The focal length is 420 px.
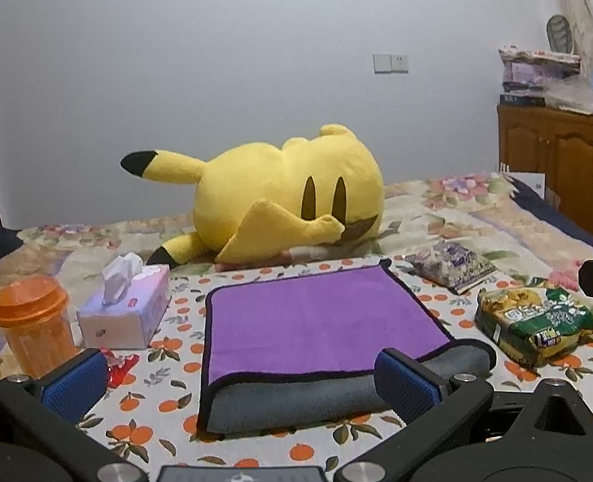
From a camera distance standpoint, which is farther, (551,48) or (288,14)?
(551,48)

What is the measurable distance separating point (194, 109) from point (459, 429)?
1.820 m

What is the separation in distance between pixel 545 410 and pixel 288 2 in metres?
1.902

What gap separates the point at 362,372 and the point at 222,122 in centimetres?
155.1

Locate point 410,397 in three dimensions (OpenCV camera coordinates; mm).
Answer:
(35, 46, 116)

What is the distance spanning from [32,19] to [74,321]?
1.705 m

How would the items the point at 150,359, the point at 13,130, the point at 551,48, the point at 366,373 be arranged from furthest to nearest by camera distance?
the point at 551,48 > the point at 13,130 > the point at 150,359 > the point at 366,373

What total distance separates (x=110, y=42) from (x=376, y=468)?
194.3 centimetres

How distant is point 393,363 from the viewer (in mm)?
131

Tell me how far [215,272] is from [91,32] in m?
1.467

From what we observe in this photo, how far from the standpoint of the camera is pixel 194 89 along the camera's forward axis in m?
1.694

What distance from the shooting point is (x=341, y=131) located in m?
0.871

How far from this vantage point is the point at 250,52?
1.679 metres

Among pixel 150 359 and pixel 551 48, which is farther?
pixel 551 48

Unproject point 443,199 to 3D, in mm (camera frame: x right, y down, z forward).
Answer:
(408, -116, 1096)

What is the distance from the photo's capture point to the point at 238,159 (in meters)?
0.789

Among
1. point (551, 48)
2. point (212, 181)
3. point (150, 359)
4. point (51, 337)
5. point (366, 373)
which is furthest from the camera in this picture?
point (551, 48)

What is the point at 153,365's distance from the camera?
17.86 inches

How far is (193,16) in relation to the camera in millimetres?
1590

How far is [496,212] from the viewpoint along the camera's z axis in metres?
0.993

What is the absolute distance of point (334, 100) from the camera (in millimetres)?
1798

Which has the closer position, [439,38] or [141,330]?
[141,330]

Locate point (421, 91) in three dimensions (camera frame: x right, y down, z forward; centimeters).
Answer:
(61.1, -71.1, 183.3)
